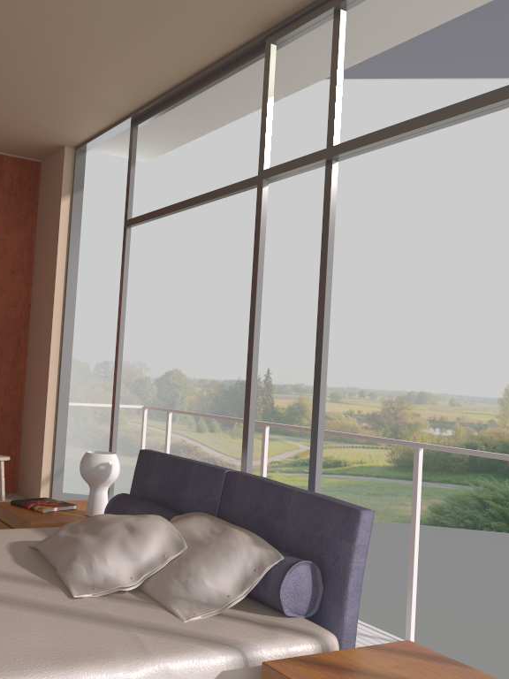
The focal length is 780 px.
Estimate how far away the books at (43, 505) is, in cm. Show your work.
Opposite edges: (11, 505), (76, 505)
True size ≈ 36.4 cm
Apparent size = 76 - 11 = 65 px
Depth = focal length · true size / apparent size = 780 · 36.4 / 65 = 436.8 cm
